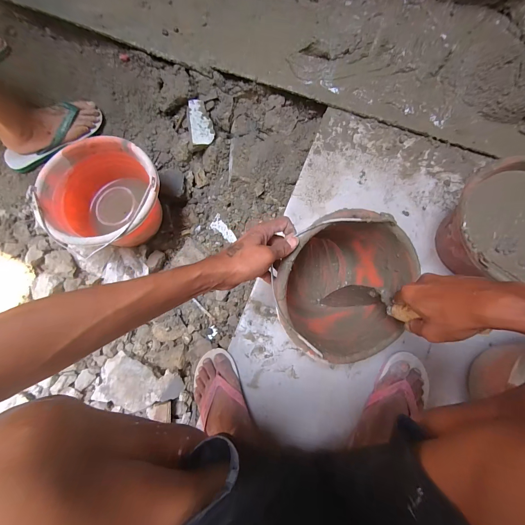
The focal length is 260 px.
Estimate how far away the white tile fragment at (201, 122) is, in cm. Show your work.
Endpoints: (195, 99), (205, 145)
Real size ~ 12.9 cm
Apparent size = sqrt((205 - 195)**2 + (145 - 99)**2) = 47 px
Distance from the camera = focal length * real size / apparent size = 260 * 12.9 / 47 = 71.4 cm
